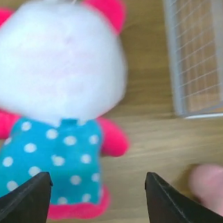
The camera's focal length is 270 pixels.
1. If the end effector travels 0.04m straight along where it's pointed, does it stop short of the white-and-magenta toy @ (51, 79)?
Yes.
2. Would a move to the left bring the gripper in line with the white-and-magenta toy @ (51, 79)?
Yes.
